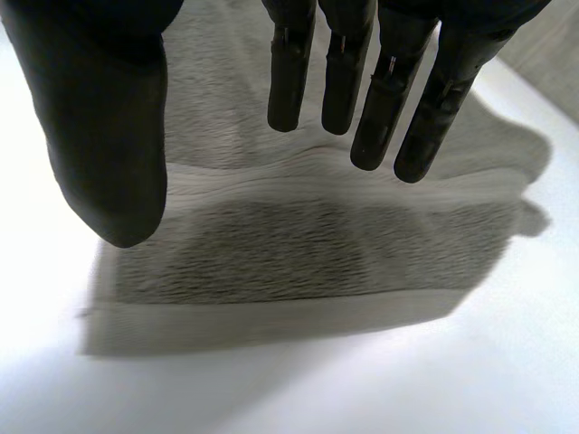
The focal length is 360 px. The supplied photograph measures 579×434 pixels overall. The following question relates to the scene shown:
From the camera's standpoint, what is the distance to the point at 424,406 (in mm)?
169

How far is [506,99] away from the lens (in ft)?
1.763

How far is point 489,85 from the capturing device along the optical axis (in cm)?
54.6

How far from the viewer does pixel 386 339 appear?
0.599 ft

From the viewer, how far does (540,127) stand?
51.5cm

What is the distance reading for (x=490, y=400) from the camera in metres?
0.183

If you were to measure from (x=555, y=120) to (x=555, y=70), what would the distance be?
0.102 meters

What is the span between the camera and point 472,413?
0.575ft

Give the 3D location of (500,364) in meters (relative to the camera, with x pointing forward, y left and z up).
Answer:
(0.199, -0.121, -0.085)

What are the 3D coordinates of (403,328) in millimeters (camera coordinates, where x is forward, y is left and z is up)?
(189, -62, -61)

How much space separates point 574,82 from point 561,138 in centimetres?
13.9

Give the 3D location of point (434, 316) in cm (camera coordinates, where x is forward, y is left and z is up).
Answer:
(20.2, -8.4, -5.8)

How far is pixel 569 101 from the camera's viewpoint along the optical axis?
1.929 feet

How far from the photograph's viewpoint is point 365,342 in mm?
178
